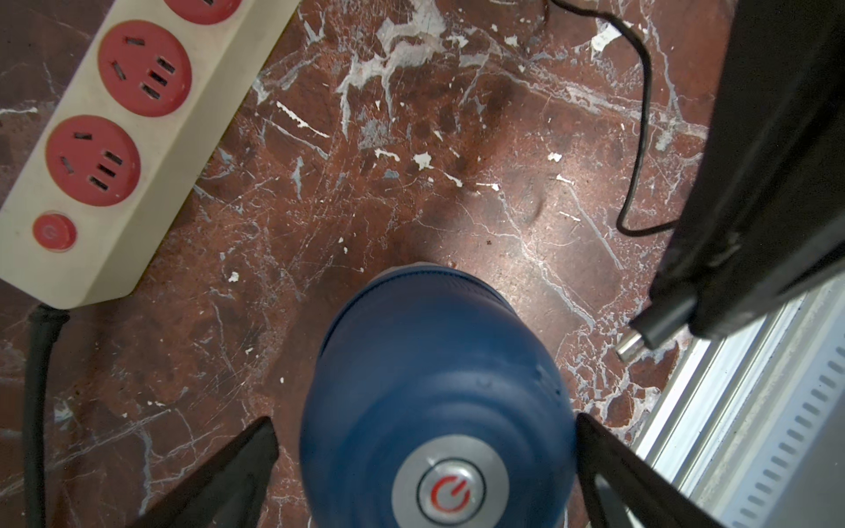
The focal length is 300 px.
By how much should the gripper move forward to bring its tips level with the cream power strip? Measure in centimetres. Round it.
7

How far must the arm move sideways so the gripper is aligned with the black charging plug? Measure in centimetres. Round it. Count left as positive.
-5

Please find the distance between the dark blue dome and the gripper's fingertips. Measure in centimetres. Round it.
3

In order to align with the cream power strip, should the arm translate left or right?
left

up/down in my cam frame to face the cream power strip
up

